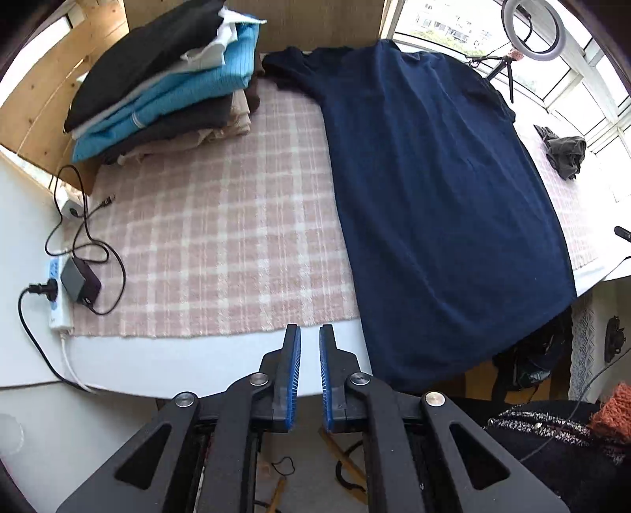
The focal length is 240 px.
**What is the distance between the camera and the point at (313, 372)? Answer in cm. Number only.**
21.9

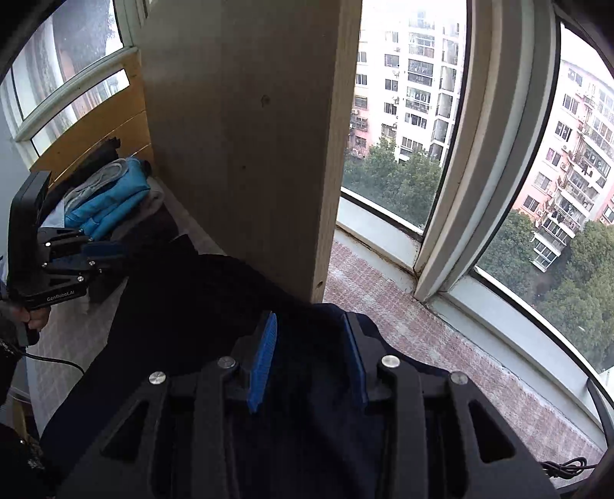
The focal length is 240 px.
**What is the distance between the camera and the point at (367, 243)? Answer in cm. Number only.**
27.6

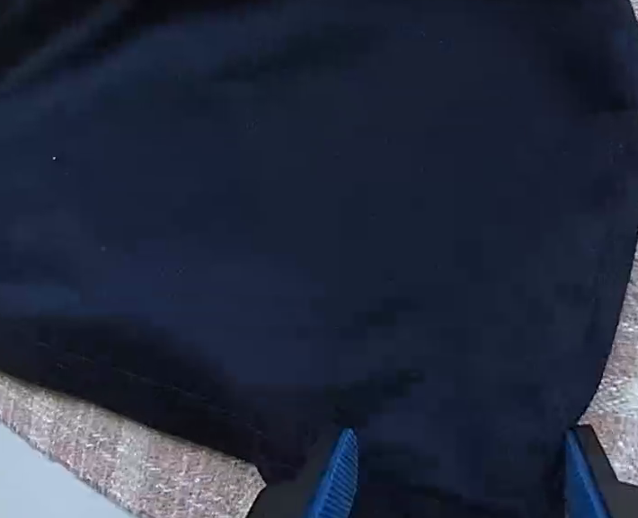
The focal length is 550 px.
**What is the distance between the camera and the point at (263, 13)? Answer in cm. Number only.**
18.8

